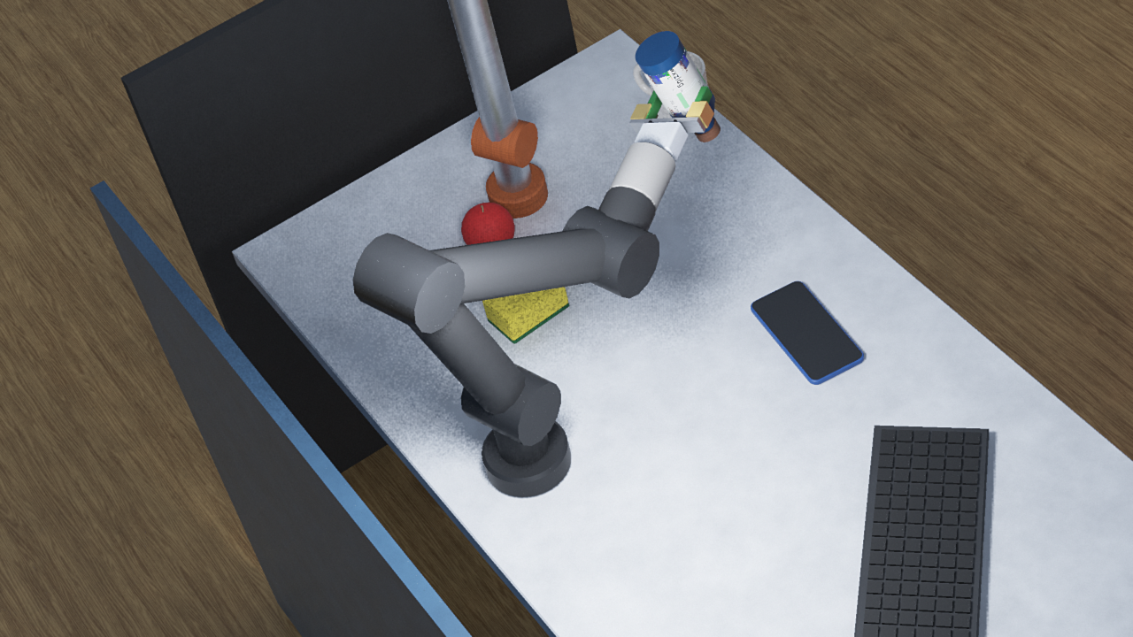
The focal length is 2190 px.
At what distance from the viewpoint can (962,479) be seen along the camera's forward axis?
96.15 inches

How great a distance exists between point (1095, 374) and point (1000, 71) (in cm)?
72.4

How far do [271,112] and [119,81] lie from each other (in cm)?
136.9

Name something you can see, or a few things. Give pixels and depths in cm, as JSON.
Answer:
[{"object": "keyboard", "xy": [923, 533], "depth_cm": 240.3}, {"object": "sponge", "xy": [525, 311], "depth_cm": 268.3}]

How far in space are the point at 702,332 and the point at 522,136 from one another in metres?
0.345

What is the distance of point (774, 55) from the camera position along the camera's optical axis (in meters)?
4.041

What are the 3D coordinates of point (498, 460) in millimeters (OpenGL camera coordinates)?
(-79, -165, -2540)

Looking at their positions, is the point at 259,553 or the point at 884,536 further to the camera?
the point at 259,553

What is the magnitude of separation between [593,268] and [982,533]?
0.516m

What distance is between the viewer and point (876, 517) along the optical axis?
7.952 ft

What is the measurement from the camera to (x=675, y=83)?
8.162ft

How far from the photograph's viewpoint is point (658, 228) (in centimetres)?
279.6

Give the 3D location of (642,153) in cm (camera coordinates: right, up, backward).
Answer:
(8.5, 18.5, -245.1)

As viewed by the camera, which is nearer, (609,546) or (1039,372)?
(609,546)

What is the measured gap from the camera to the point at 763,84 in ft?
13.102

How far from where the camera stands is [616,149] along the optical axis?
9.536 ft

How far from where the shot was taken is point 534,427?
2.466 m

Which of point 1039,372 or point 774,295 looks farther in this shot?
point 1039,372
